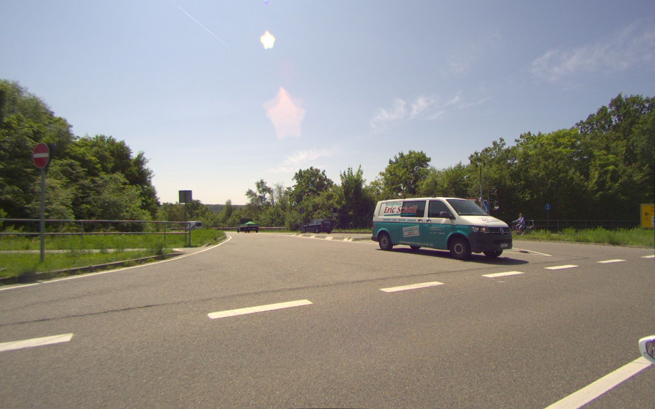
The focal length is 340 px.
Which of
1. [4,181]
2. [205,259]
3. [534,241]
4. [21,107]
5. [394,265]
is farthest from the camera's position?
[21,107]

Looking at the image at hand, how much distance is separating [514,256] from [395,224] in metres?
3.97

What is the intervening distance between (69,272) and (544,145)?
42722 mm

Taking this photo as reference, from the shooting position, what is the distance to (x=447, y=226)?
10501 millimetres

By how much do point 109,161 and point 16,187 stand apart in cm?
1583

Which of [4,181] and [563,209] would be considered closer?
[4,181]

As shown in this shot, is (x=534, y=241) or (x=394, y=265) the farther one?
(x=534, y=241)

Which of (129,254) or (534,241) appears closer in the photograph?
(129,254)

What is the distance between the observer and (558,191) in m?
34.5

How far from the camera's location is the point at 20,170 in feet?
72.3

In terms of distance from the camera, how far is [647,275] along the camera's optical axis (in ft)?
25.0

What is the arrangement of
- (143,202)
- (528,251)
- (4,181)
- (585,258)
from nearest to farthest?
(585,258) < (528,251) < (4,181) < (143,202)

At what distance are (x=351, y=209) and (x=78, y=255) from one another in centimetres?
3365

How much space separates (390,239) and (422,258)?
273 centimetres

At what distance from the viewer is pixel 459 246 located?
400 inches

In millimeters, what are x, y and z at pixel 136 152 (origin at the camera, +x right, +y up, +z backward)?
(-23215, 6259, -40214)

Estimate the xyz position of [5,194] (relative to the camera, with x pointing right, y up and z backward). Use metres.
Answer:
(-17.91, 0.66, -18.53)

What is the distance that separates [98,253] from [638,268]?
14466mm

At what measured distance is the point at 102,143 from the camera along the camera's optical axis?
33428mm

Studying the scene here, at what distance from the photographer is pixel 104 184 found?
2953 cm

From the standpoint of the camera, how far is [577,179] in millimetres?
33466

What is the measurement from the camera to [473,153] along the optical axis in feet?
142

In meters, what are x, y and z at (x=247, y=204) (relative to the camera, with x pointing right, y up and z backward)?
(-17.10, 0.54, -69.58)
